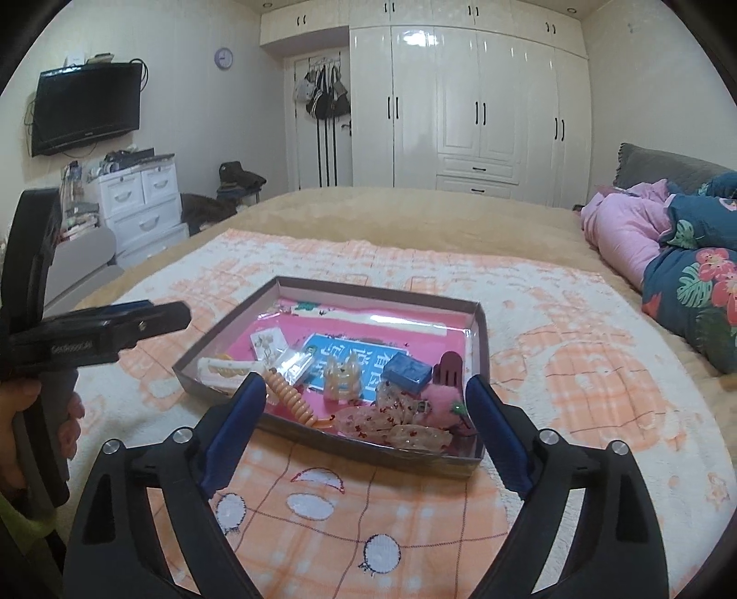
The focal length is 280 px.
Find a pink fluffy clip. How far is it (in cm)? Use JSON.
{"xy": [440, 401], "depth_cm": 19.4}
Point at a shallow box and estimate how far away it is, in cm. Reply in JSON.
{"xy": [479, 332], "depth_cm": 31.4}
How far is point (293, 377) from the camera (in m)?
0.26
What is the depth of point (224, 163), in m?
2.04
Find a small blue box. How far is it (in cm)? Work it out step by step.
Pixel: (408, 373)
Opposite edges: (400, 388), (414, 358)
Size in pixels = √((414 - 400)² + (388 - 358)²) = 33 px
Actual size ≈ 3.3 cm
Depth = focal length × actual size / size in pixels = 280 × 3.3 / 33 = 28.0 cm
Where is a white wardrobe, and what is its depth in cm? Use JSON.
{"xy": [484, 106], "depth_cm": 190.3}
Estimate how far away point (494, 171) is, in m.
2.18
